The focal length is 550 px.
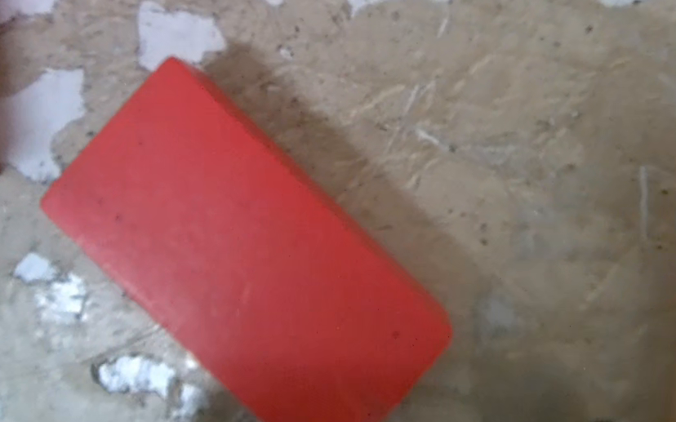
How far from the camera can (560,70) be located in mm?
94

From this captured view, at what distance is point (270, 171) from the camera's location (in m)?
0.085

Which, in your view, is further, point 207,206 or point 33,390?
point 33,390

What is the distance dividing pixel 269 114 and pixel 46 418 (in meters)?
0.065

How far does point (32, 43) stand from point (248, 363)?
66 millimetres

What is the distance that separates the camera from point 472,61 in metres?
0.095

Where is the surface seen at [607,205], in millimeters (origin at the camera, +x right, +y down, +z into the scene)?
(48, -1, 95)

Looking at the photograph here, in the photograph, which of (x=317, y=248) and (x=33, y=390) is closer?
(x=317, y=248)

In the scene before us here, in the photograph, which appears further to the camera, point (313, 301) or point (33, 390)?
point (33, 390)

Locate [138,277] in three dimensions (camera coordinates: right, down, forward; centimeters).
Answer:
(-3.0, 0.9, 8.9)

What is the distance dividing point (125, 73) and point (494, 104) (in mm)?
66

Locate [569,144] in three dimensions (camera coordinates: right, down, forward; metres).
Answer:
(0.042, -0.011, 0.095)

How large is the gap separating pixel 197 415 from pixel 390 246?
0.045 meters

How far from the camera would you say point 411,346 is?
0.087 meters

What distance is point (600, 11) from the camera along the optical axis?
0.092m

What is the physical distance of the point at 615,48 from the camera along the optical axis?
0.092m

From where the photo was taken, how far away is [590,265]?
97mm

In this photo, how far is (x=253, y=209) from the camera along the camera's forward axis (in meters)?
0.086

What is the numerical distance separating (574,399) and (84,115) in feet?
0.327

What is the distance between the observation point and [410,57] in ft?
0.315

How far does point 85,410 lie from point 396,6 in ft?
0.288
